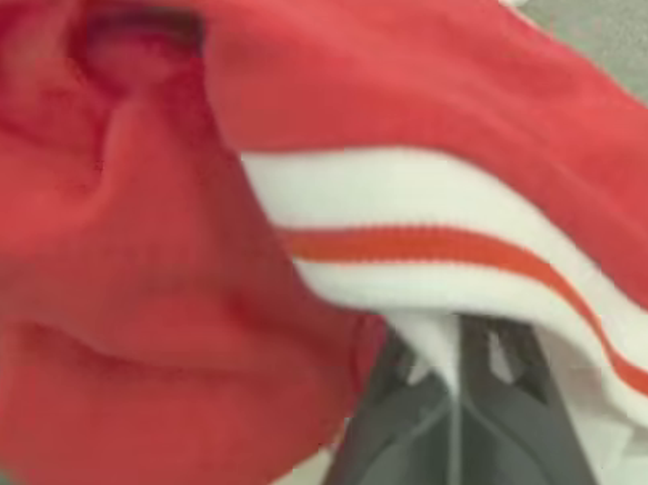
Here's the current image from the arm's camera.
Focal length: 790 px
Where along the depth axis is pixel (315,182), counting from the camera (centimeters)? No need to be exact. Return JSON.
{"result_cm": 8}
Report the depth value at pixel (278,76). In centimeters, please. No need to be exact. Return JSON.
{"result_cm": 8}
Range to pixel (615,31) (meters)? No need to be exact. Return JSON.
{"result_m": 0.23}
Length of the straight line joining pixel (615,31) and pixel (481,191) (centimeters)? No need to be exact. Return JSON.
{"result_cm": 17}
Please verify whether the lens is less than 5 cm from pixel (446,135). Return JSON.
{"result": false}
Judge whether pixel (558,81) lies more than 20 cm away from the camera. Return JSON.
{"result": false}
